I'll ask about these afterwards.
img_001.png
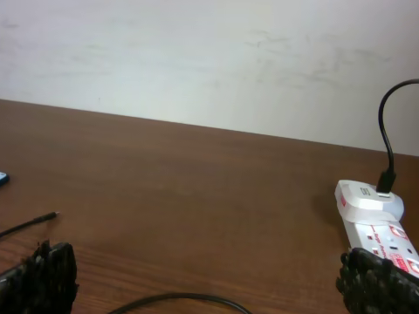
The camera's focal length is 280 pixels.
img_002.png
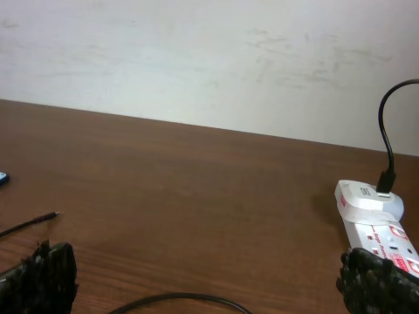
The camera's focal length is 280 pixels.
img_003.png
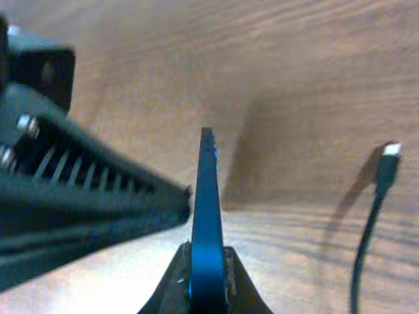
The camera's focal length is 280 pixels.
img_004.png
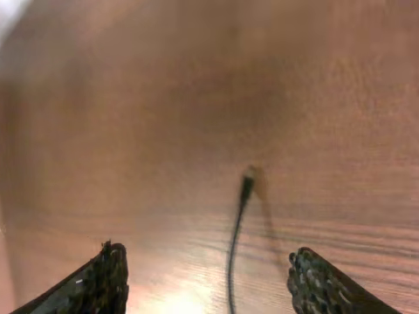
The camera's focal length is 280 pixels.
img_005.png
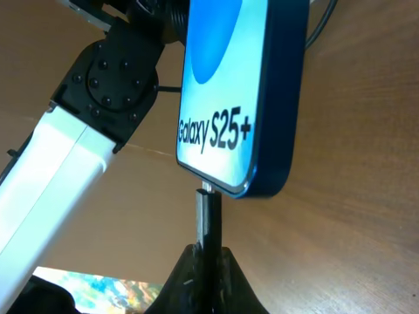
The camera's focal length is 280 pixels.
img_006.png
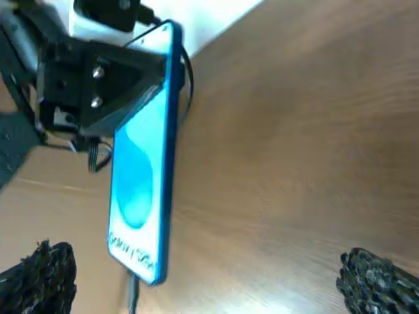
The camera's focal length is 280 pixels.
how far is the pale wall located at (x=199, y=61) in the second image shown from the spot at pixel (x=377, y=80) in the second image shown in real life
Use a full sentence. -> The vector from the spot at pixel (x=377, y=80) in the second image shown to the pale wall located at (x=199, y=61) in the second image shown has a length of 349 millimetres.
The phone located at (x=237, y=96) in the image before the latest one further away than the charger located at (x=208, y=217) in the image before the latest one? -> No
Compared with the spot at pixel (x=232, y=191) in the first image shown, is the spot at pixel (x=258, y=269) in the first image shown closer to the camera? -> Yes
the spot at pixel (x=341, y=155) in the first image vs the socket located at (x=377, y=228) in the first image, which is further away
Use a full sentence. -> Ranking the spot at pixel (x=341, y=155) in the first image and the socket located at (x=377, y=228) in the first image by depth, the farther comes out as the spot at pixel (x=341, y=155) in the first image.
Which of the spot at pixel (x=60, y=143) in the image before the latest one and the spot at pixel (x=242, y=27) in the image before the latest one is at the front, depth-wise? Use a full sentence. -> Between the spot at pixel (x=60, y=143) in the image before the latest one and the spot at pixel (x=242, y=27) in the image before the latest one, the one more in the foreground is the spot at pixel (x=242, y=27) in the image before the latest one.
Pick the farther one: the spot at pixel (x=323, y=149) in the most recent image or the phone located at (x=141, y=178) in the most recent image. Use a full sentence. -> When the spot at pixel (x=323, y=149) in the most recent image and the phone located at (x=141, y=178) in the most recent image are compared by camera distance, the farther is the spot at pixel (x=323, y=149) in the most recent image.
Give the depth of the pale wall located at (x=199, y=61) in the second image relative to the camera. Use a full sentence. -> Along the camera's viewing axis, the pale wall located at (x=199, y=61) in the second image is 577 millimetres out.
